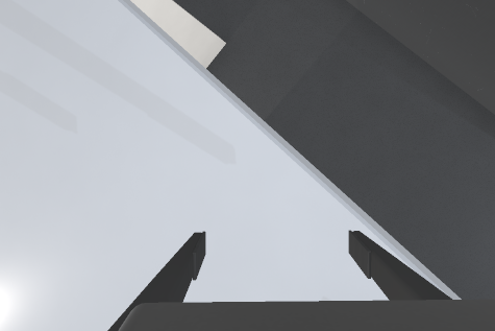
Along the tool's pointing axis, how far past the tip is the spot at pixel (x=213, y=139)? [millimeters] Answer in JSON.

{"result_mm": 53}

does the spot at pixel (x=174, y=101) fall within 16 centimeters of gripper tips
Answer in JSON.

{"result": true}

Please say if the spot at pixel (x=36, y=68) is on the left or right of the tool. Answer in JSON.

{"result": "left"}

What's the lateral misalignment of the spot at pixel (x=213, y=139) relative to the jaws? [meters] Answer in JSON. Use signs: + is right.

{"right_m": -0.034}

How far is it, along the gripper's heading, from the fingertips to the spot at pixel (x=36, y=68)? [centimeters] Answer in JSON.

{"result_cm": 8.6}

